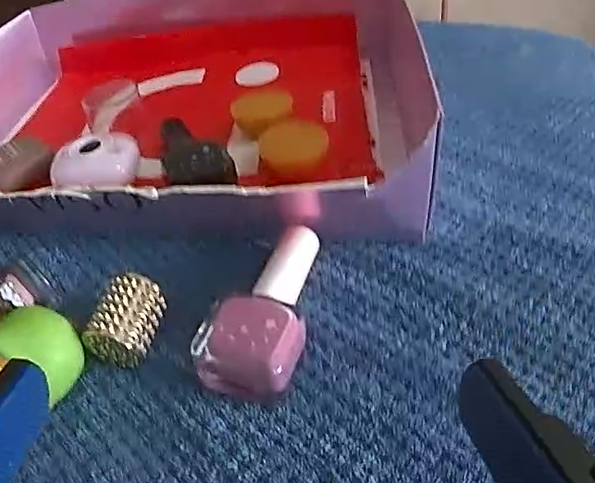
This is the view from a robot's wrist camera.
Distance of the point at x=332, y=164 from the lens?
272 millimetres.
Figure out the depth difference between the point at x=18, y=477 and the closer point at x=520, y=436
68 millimetres.
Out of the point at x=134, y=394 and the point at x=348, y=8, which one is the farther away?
The point at x=348, y=8.
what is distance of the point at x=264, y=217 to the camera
219 millimetres.
